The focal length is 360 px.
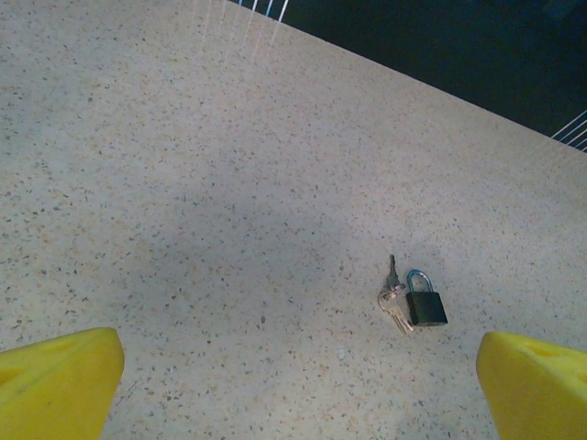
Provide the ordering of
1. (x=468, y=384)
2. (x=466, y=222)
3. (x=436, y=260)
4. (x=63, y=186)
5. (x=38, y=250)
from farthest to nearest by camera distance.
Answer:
(x=466, y=222) > (x=436, y=260) > (x=468, y=384) > (x=63, y=186) > (x=38, y=250)

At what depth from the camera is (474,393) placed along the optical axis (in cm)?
29.0

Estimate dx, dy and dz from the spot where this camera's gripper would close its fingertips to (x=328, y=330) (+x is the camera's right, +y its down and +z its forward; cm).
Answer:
(2.6, 5.1, 17.9)

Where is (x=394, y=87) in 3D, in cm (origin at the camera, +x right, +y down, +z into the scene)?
(14.3, -18.6, 50.1)

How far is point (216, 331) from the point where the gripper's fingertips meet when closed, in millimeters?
163

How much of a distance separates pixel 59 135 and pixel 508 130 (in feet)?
1.985

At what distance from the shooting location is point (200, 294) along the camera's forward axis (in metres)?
0.250

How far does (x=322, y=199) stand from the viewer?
34.0cm

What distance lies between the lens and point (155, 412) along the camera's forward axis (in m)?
0.205

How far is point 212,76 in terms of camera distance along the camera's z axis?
0.373m

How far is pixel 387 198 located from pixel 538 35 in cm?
34.2

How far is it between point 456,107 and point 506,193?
157mm

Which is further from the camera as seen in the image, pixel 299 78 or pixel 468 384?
pixel 299 78

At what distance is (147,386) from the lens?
0.210 meters

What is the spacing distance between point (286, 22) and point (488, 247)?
1.262ft

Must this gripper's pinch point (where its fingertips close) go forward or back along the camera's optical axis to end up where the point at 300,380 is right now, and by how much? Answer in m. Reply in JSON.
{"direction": "forward", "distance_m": 0.152}

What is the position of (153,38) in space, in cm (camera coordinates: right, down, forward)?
(-14.6, -19.0, 37.0)

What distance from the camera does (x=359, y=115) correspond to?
433 mm

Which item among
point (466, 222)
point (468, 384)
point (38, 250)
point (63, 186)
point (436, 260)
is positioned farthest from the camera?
point (466, 222)

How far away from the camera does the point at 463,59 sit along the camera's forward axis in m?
0.511

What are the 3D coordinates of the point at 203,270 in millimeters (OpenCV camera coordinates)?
(-66, 37, 260)

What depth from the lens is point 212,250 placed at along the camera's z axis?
271mm

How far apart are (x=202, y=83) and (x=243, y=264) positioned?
0.657 feet

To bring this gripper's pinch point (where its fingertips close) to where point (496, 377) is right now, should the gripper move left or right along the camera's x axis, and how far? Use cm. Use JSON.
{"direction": "right", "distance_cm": 4.8}

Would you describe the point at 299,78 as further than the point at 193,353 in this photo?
Yes

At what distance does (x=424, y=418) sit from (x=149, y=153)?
29.9 cm

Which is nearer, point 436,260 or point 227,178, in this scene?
point 227,178
